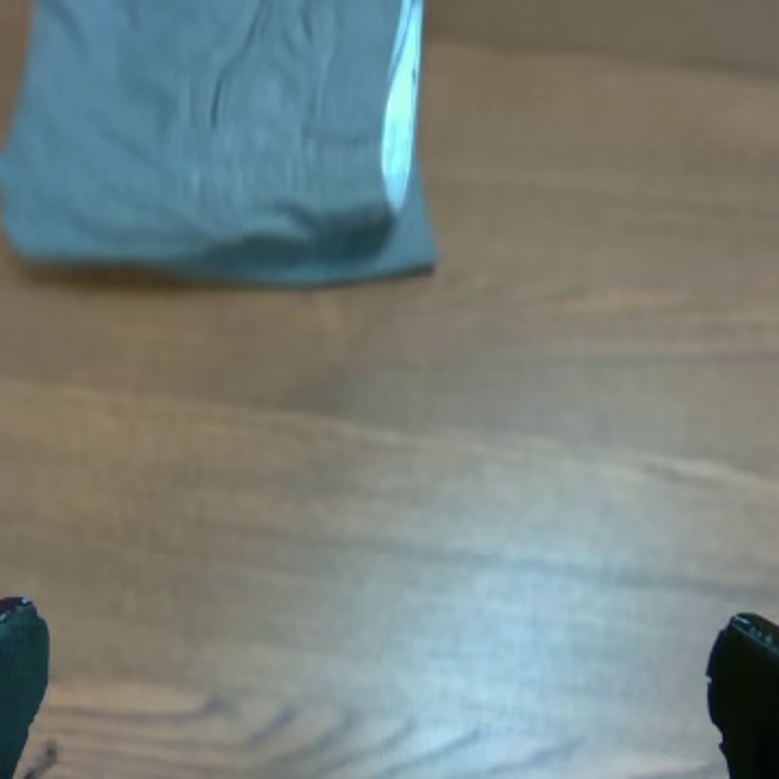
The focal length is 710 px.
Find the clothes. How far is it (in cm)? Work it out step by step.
Location: (208, 141)
Edges: (5, 142), (414, 142)
Span in the image = 414 − 5 = 409 px
Physical span ≈ 25.3 cm
Distance from the camera = focal length × physical span / span in the image = 710 × 25.3 / 409 = 43.9 cm
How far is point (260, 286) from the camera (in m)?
0.47
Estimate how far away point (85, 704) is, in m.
0.35
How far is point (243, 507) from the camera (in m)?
0.40
